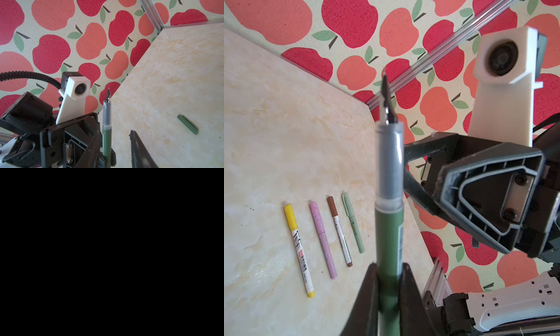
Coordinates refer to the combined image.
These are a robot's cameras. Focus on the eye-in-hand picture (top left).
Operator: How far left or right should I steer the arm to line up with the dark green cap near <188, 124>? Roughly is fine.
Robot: Right: 0.21 m.
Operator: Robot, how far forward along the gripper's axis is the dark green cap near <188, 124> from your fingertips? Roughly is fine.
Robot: 0.12 m.
